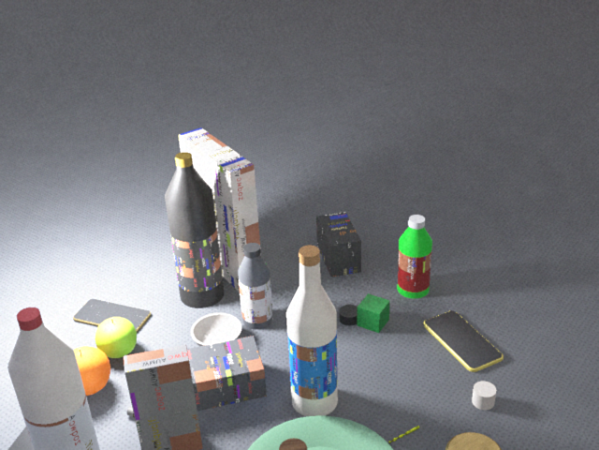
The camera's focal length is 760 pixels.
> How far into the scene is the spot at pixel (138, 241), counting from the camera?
170 centimetres
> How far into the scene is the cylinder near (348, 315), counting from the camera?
142 centimetres
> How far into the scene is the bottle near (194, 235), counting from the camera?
140 centimetres
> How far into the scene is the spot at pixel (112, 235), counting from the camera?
172 centimetres
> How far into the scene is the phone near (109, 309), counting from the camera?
148 centimetres
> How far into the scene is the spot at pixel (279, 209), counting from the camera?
179 centimetres
